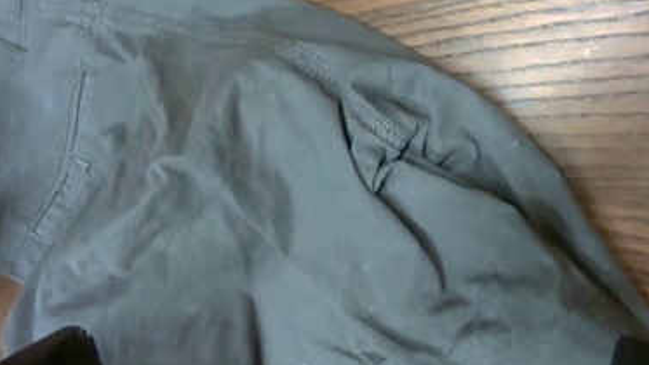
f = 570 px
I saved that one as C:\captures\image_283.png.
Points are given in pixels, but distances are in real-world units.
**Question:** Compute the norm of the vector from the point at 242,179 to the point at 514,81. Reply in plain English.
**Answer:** Roughly 16.6 centimeters.

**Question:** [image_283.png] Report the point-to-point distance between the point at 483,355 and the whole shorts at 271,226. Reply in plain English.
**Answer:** About 14.3 centimeters.

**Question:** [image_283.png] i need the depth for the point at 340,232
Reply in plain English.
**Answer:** The depth is 34.0 centimeters.

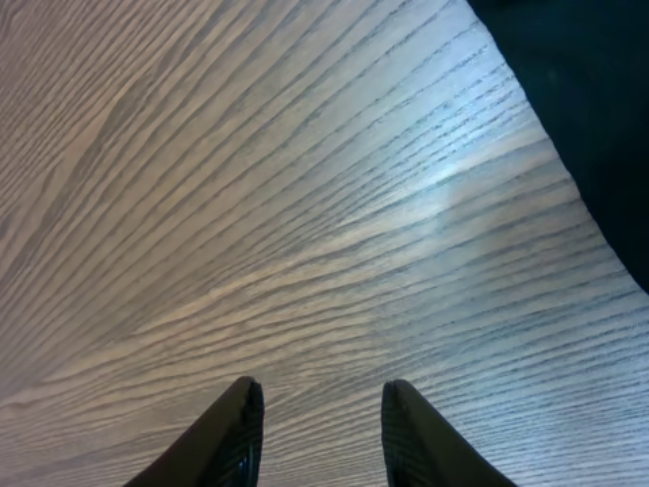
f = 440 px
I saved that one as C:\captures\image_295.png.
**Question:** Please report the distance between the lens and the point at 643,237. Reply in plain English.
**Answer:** That's 15.3 centimeters.

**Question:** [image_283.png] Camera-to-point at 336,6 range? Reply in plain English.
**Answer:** I'd say 33.6 centimeters.

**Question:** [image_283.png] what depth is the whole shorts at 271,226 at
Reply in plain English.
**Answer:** Depth: 35.3 centimeters.

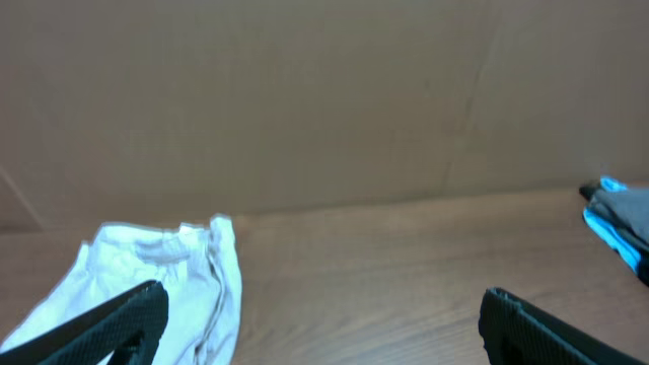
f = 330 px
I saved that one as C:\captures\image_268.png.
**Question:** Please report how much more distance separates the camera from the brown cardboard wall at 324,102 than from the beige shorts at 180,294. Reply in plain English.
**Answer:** The brown cardboard wall at 324,102 sits 8.9 centimeters further back.

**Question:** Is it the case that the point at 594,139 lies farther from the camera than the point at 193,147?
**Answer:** Yep.

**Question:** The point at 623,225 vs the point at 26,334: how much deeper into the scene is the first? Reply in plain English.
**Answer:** The point at 623,225 is farther by 24.6 centimeters.

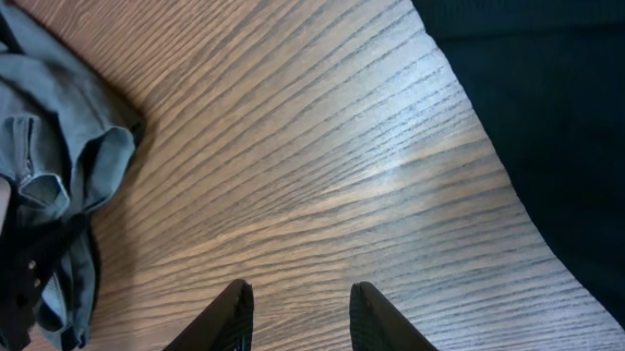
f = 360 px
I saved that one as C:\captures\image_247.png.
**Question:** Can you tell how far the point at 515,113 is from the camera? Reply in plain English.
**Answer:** About 15.9 centimeters from the camera.

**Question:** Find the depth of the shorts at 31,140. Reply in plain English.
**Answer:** The depth is 23.4 centimeters.

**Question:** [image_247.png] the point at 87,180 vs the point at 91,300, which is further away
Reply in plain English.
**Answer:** The point at 91,300 is further away.

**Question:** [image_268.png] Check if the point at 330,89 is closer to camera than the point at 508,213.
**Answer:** Yep.

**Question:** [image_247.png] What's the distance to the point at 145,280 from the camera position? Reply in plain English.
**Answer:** Roughly 30.7 centimeters.

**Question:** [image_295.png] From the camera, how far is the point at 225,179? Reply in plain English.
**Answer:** 22.9 centimeters or so.

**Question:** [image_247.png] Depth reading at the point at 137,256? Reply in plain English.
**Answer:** 30.4 centimeters.

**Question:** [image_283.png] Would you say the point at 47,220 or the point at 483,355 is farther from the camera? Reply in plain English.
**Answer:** My answer is the point at 47,220.

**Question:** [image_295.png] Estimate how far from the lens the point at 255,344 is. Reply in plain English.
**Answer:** That's 25.4 centimeters.

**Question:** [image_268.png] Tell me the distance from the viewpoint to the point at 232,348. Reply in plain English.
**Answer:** Looks like 44.2 centimeters.

